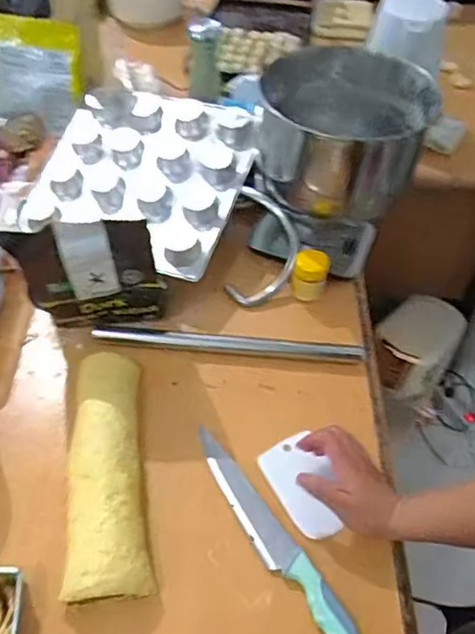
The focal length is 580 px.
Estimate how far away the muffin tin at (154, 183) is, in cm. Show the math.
Edges: (56, 146), (236, 202)
Physical size ≈ 28.0 cm
Size in pixels = √((236 - 56)² + (202 - 146)²) = 189 px
Distance from the camera = focal length × physical size / size in pixels = 580 × 28.0 / 189 = 85.9 cm
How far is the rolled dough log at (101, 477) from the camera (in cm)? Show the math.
Edges: (107, 352), (107, 598)
Physical size ≈ 27.6 cm
Size in pixels = 598 - 352 = 246 px
Distance from the camera = focal length × physical size / size in pixels = 580 × 27.6 / 246 = 65.1 cm
